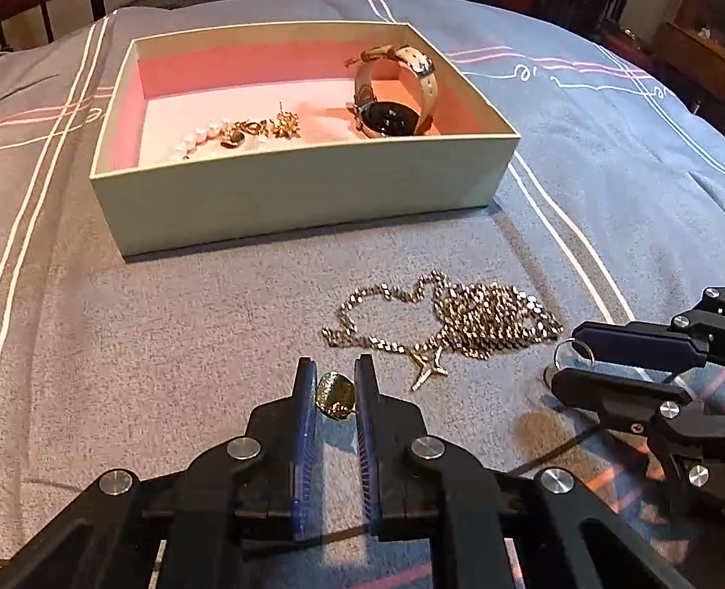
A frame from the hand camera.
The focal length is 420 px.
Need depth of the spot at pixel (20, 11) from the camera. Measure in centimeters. around 74.0 cm
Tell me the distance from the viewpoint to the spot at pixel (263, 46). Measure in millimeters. around 246 mm
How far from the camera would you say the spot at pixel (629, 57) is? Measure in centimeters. around 162.8 cm
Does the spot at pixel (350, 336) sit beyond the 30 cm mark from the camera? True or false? false
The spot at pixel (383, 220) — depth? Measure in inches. around 8.1 in
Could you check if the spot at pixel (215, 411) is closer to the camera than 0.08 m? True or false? false
